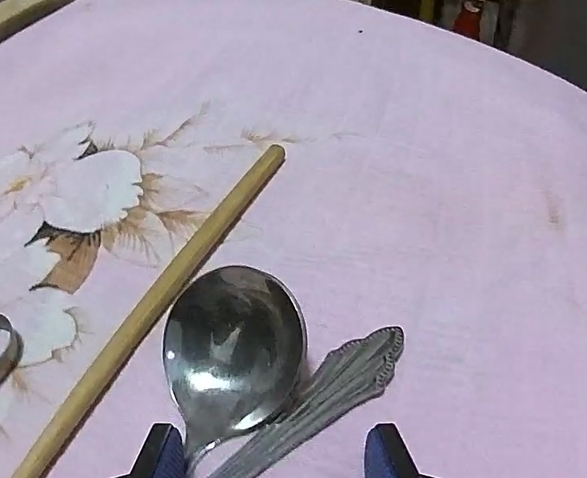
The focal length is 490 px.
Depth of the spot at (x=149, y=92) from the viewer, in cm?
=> The depth is 25.8 cm.
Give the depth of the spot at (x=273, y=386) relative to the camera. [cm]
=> About 12.1 cm.
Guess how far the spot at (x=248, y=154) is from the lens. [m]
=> About 0.219 m from the camera.
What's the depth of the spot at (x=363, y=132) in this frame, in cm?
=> It's about 23.5 cm away.
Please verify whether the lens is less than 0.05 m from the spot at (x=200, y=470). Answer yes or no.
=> No.
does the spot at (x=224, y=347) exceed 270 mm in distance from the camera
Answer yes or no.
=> No.
